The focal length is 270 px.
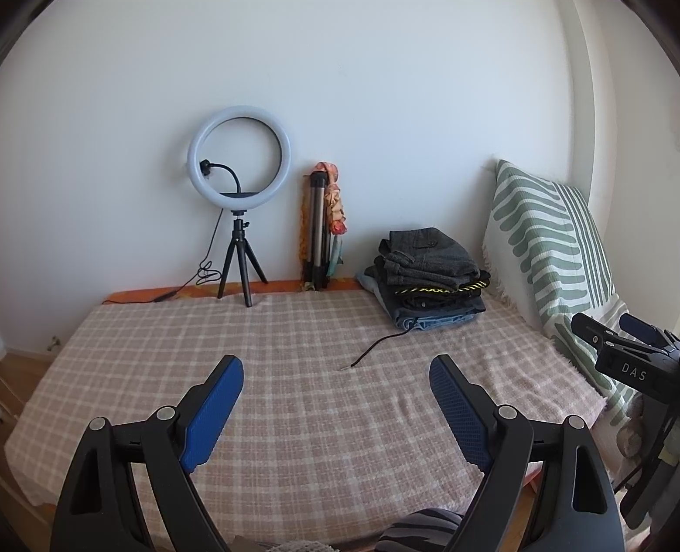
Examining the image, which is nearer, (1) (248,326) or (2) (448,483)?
(2) (448,483)

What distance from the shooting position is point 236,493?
214mm

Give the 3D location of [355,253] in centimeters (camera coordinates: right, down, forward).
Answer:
(4.1, -6.2, 72.2)

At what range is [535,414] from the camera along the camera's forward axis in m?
0.325

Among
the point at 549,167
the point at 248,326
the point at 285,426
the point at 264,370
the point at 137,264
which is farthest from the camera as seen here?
the point at 549,167

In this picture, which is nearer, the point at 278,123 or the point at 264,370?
the point at 264,370

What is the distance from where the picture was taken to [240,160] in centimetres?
55.5

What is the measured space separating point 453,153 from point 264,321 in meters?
0.658

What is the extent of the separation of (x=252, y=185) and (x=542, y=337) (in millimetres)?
811

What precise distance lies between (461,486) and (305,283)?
544 millimetres

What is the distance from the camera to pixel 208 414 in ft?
0.235

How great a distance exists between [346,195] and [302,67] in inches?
13.71

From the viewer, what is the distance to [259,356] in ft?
1.433

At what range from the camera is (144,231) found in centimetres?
56.4

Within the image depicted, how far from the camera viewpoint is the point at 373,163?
62.6 cm

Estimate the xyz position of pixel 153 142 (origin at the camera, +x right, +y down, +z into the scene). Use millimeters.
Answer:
(-454, -330, 475)

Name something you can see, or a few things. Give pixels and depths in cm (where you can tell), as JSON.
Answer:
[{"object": "black cord", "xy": [371, 347]}, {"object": "bed", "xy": [297, 387], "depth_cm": 38.4}, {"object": "ring light", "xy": [238, 158]}]

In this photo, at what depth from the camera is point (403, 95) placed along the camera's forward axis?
1.822 ft
